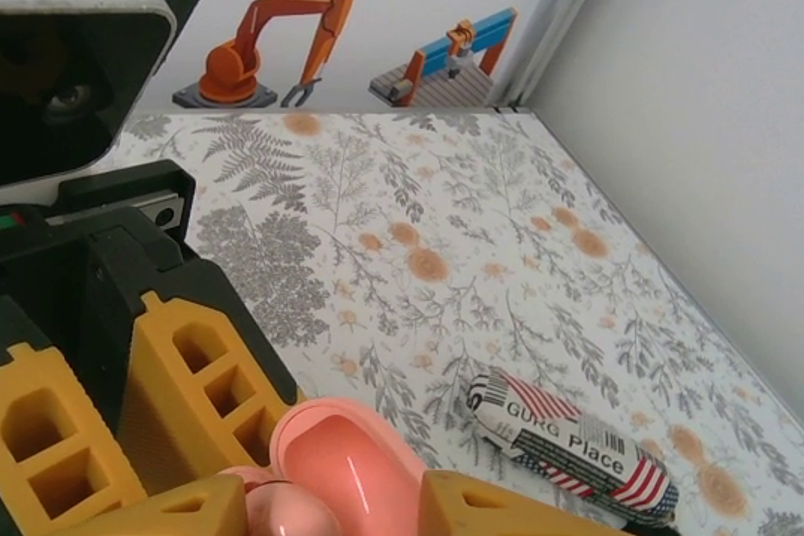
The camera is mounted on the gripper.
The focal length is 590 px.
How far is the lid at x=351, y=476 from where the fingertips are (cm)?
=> 1.2 cm from the fingertips.
